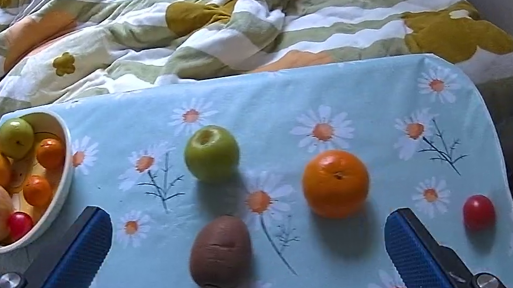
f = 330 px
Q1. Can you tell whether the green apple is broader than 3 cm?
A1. Yes

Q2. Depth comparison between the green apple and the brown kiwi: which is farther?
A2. The green apple

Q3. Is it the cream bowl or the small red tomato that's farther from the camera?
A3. The cream bowl

